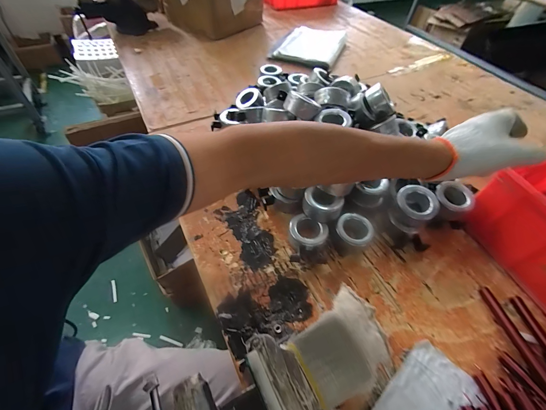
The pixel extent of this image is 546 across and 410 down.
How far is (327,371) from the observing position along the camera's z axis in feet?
0.833

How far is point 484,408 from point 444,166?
325 mm

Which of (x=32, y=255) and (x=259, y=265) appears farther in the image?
(x=259, y=265)

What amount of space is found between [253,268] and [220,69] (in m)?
0.765

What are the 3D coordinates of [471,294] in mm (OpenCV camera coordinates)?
(342, 154, 431)

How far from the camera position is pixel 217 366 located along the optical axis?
0.446 metres

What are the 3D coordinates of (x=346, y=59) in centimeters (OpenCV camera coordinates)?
(29.3, -58.2, 100.6)

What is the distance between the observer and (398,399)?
0.335 meters

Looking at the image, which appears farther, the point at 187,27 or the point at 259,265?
the point at 187,27

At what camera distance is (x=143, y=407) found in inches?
15.90

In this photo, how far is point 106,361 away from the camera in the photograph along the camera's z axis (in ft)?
1.485

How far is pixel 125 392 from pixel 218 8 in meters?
1.250

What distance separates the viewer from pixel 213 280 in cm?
42.3

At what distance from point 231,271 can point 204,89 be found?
61.7 centimetres

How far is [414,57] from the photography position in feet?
3.450

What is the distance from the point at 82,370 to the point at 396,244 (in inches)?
23.89

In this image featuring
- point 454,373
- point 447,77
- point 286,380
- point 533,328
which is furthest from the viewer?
point 447,77

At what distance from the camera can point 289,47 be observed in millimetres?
1000

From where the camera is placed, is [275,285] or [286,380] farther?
[275,285]

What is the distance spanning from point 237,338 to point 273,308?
6.9 cm

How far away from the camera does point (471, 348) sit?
0.379 m

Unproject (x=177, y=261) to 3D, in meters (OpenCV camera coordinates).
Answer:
(-0.374, 0.222, 0.979)

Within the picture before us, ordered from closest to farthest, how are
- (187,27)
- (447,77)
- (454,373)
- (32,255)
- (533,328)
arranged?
(32,255), (454,373), (533,328), (447,77), (187,27)
